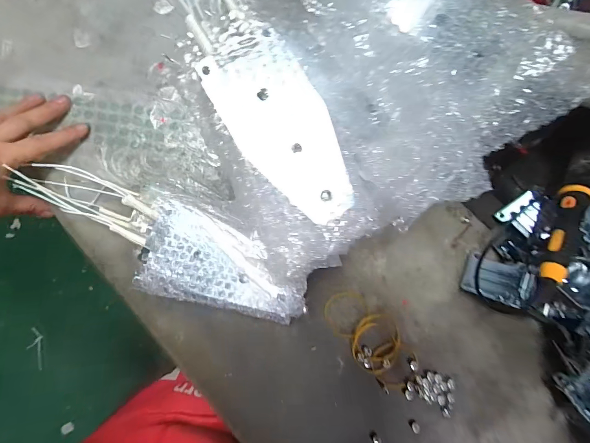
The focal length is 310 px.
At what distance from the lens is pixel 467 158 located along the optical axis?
0.741 feet

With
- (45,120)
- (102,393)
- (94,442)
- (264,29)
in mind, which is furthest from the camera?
(102,393)

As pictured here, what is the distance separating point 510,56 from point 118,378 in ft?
4.753

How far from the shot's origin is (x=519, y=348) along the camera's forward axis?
377mm

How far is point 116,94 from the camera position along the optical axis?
1.127 feet

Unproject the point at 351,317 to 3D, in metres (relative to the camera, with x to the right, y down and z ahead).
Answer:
(0.066, 0.112, 0.364)

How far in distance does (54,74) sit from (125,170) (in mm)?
127

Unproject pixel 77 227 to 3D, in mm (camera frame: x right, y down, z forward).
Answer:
(-234, 6, 336)

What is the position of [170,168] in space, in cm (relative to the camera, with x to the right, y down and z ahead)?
(-14.0, -5.8, 34.9)

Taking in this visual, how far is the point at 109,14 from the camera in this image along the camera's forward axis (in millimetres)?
344

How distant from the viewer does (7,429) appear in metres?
1.050

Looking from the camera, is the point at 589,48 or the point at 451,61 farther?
the point at 589,48

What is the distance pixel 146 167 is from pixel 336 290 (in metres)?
0.255

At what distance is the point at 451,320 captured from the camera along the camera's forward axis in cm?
37.3

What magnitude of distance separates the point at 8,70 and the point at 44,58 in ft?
0.129

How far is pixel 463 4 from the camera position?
0.210 metres

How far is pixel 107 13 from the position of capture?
0.344 m

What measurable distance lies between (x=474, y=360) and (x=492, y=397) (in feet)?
0.157

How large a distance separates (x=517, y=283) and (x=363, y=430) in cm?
23.7

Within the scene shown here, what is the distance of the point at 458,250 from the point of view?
370mm

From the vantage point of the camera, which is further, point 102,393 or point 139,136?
point 102,393

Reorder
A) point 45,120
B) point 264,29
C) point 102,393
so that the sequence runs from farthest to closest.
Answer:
point 102,393 > point 45,120 > point 264,29

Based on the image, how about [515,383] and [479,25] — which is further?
[515,383]
